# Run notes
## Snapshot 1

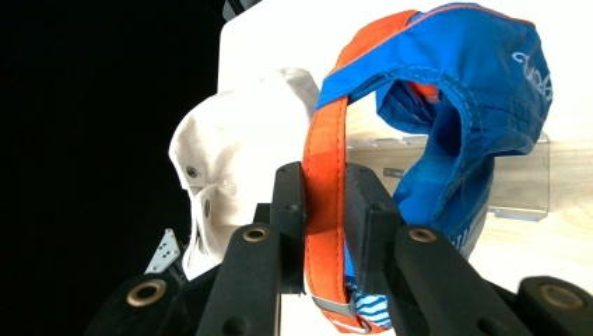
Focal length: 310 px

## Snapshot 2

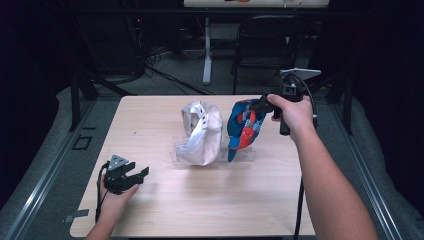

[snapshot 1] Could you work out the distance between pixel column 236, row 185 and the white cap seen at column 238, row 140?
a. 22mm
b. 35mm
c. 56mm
b
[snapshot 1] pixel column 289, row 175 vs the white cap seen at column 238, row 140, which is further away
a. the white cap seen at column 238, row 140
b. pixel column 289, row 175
a
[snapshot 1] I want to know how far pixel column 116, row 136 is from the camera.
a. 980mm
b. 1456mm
a
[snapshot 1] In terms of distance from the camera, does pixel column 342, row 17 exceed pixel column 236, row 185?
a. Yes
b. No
a
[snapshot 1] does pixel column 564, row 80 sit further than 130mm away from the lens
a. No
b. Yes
b
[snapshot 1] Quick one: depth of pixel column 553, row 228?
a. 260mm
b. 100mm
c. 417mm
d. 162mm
a
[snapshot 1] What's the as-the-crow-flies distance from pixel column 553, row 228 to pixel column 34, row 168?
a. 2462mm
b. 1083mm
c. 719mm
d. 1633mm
b
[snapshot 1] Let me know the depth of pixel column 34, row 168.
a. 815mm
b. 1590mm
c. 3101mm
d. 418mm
a
